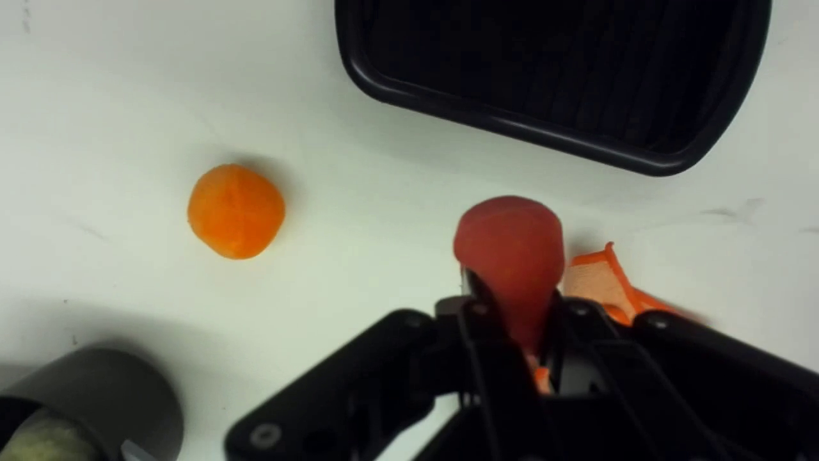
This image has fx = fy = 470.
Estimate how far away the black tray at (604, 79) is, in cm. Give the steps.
True size ~ 23.5 cm
Edges: (359, 88), (748, 88)
Apparent size = 748 - 359 = 389 px
Depth = focal length * true size / apparent size = 470 * 23.5 / 389 = 28.4 cm
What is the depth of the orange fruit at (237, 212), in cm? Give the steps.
True size ~ 5.5 cm
Edges: (198, 180), (271, 240)
Apparent size = sqrt((271 - 198)**2 + (240 - 180)**2) = 94 px
Depth = focal length * true size / apparent size = 470 * 5.5 / 94 = 27.5 cm
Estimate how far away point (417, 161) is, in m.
0.314
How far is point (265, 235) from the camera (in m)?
0.286
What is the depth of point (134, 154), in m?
0.307
